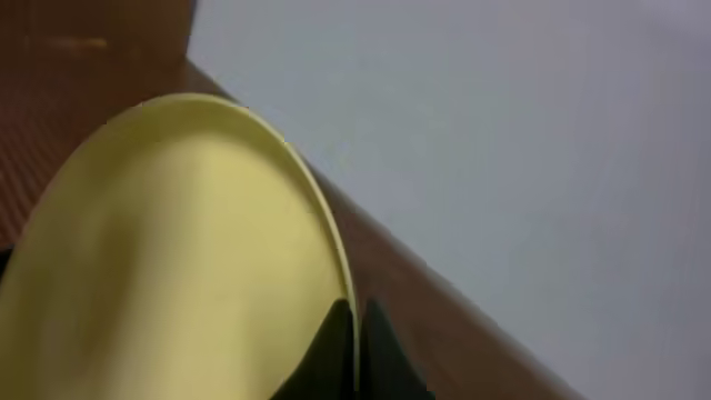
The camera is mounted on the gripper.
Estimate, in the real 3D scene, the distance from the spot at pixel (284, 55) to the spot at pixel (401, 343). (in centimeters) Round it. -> 42 cm
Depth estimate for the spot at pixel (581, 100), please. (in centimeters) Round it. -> 34 cm
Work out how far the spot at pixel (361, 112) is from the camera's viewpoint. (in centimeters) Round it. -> 47 cm
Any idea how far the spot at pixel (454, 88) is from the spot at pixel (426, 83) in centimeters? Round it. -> 3 cm
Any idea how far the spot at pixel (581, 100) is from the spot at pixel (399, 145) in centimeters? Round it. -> 20 cm
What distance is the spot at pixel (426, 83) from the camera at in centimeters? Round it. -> 42 cm
